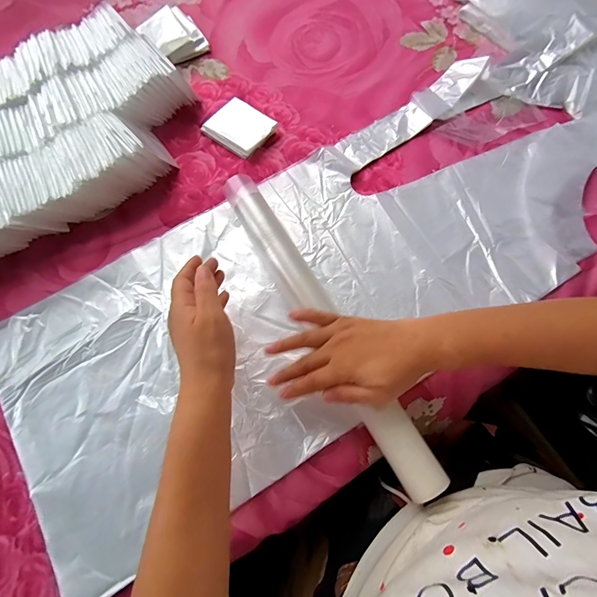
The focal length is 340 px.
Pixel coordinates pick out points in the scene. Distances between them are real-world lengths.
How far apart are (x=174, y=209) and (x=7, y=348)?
0.244m

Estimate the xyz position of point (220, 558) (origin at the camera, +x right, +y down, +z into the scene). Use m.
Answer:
(-0.057, 0.188, 0.248)

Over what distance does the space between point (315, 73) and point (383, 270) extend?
0.324 m

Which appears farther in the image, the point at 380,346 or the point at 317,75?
the point at 317,75

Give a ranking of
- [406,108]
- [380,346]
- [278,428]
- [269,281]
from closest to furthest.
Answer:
[380,346] < [278,428] < [269,281] < [406,108]

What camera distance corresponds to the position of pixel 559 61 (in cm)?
47.2

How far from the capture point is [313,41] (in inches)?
20.80

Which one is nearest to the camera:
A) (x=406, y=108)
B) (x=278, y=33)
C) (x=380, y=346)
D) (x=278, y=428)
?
(x=380, y=346)

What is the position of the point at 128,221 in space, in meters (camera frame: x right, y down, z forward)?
(-0.217, -0.098, 0.437)

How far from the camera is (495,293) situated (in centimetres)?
39.2

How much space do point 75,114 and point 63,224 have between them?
13.6 centimetres

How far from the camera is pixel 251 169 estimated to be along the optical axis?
17.97 inches

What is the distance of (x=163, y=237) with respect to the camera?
1.385 feet

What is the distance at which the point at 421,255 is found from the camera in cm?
40.8

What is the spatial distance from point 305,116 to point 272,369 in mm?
353

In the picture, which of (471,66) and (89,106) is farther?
(471,66)

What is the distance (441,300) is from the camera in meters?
0.390

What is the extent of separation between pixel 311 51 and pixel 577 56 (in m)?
0.369

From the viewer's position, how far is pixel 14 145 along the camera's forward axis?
42.2cm

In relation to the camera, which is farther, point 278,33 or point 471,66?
point 278,33

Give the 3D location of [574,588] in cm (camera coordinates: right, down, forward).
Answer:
(14.3, 15.1, 17.8)

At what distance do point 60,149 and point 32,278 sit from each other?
0.518 ft

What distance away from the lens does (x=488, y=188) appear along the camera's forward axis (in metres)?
0.435
